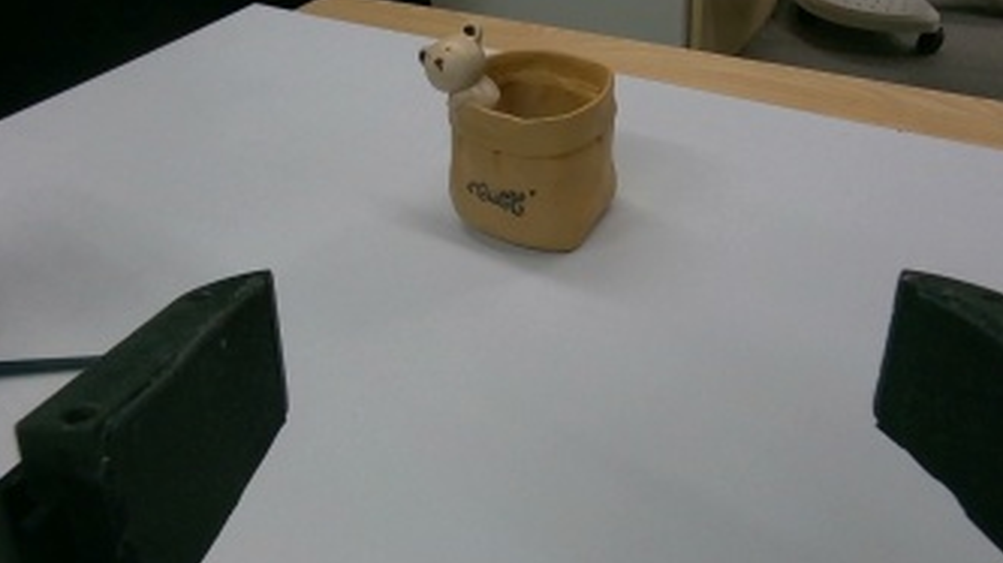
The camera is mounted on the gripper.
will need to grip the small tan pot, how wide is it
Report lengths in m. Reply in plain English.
Maybe 0.076 meters.
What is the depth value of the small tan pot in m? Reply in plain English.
0.285 meters, roughly.
